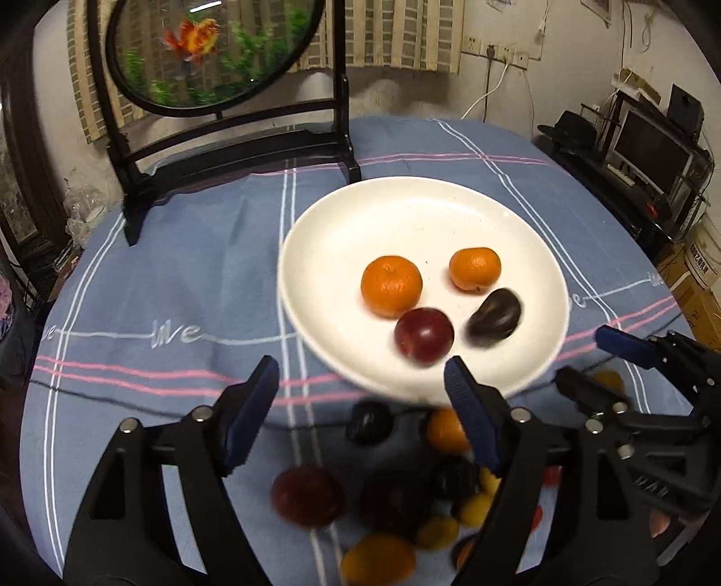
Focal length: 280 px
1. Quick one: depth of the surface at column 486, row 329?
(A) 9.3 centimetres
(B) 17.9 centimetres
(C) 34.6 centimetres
B
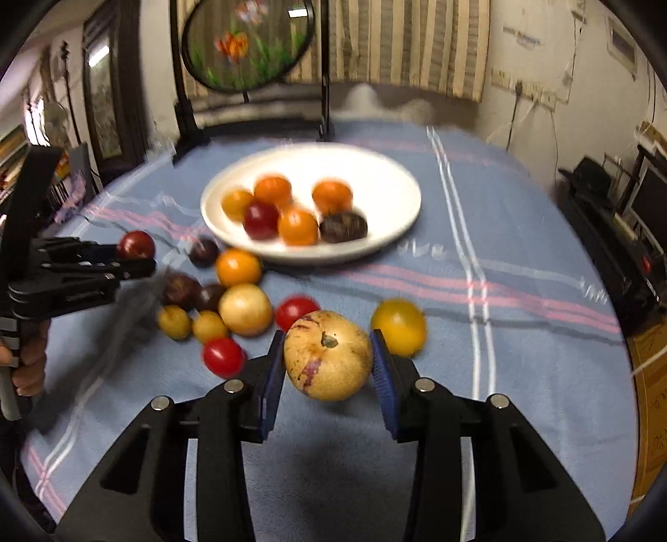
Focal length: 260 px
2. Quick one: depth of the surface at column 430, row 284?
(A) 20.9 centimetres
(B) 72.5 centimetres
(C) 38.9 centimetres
A
